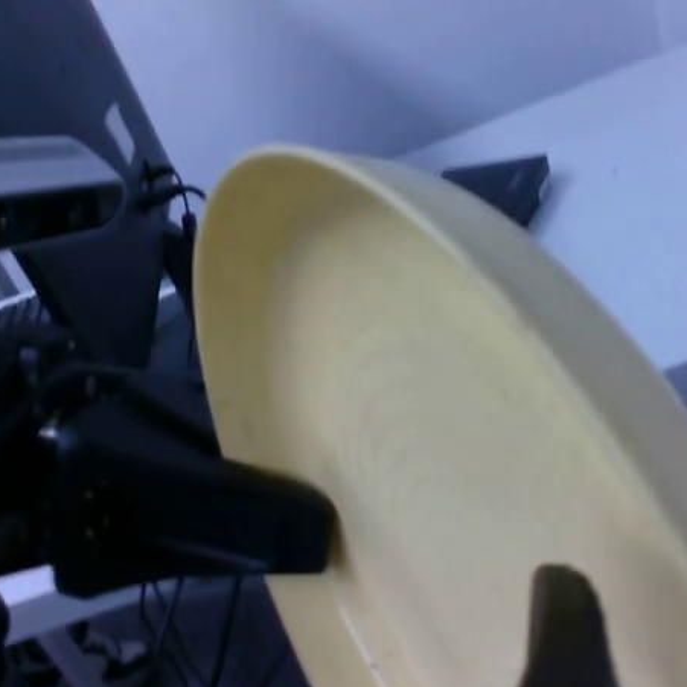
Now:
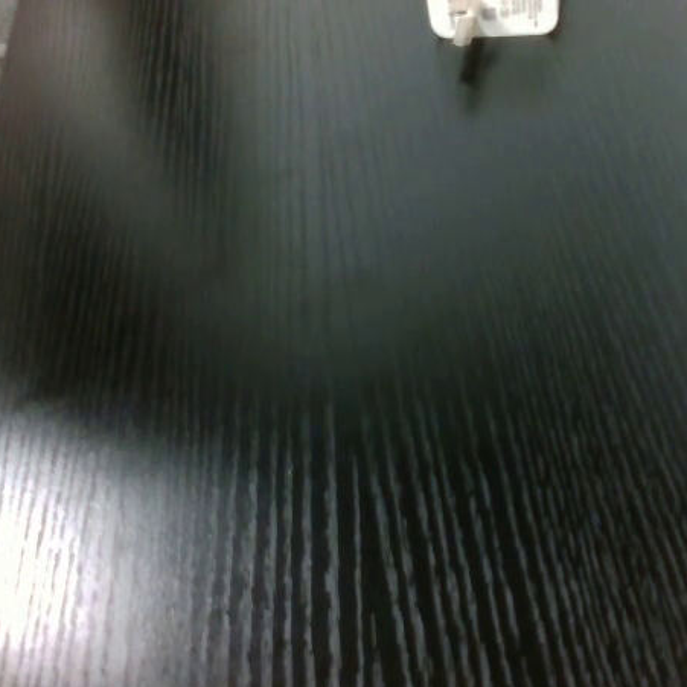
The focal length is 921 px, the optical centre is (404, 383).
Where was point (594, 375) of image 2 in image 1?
out of view
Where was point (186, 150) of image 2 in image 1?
out of view
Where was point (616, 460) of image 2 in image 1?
out of view
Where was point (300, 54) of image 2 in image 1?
out of view
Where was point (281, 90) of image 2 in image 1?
out of view
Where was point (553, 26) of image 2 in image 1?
out of view
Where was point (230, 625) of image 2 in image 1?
out of view
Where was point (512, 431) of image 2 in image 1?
out of view
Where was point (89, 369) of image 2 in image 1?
out of view
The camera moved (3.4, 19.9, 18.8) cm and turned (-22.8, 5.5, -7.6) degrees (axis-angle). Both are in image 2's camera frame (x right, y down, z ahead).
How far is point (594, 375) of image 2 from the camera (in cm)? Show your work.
Same point in image 1: out of view, so can't triangulate
Depth ≈ 25.6 cm
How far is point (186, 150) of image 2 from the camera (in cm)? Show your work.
Same point in image 1: out of view, so can't triangulate
Depth ≈ 32.9 cm
